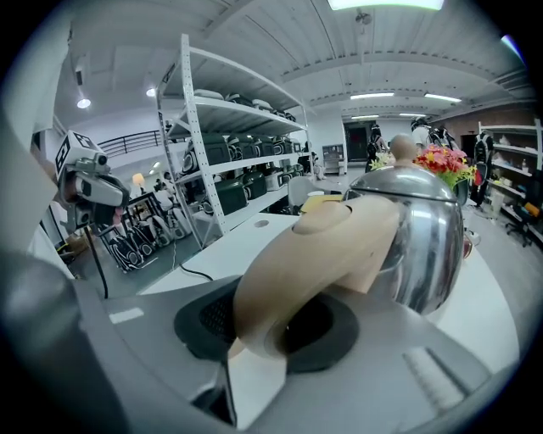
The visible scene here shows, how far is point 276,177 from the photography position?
1.438 m

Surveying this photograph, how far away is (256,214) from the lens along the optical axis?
0.592 meters

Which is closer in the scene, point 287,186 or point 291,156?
point 291,156

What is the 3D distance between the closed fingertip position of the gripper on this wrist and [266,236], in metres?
0.303

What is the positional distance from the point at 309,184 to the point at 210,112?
1.038 meters

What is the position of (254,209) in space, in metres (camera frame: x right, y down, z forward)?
(-0.115, -0.027, 1.041)

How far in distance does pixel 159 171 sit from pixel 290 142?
6565 millimetres

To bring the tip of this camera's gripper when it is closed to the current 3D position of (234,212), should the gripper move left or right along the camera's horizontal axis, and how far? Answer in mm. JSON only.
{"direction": "left", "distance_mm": 265}

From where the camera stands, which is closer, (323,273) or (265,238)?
(323,273)

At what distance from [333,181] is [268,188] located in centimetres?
330.9

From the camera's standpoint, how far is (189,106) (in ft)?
1.649

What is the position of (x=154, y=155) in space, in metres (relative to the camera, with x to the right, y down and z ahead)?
(-5.361, -2.711, 4.558)

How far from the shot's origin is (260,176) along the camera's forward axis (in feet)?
4.295

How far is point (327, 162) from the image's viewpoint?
489.3 cm

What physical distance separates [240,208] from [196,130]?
2.121 feet

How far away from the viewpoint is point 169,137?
0.857m

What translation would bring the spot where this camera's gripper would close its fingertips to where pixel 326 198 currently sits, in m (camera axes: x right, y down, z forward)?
(0.166, -0.093, 0.233)

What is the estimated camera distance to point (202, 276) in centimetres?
28.0

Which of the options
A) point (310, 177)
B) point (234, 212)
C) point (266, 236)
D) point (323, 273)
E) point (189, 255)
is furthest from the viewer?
point (310, 177)

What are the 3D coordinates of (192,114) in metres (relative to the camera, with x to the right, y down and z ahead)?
(-0.411, -0.527, 0.528)

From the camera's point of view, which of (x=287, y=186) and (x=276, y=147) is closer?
(x=276, y=147)

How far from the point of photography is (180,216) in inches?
60.73

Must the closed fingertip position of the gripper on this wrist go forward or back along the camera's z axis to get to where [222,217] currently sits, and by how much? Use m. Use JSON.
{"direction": "forward", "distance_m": 0.656}

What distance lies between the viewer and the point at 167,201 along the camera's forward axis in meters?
3.262

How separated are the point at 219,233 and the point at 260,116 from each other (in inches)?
44.17

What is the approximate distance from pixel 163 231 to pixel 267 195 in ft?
4.703

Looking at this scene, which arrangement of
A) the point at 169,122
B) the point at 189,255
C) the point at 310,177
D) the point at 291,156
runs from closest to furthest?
the point at 189,255 → the point at 291,156 → the point at 310,177 → the point at 169,122
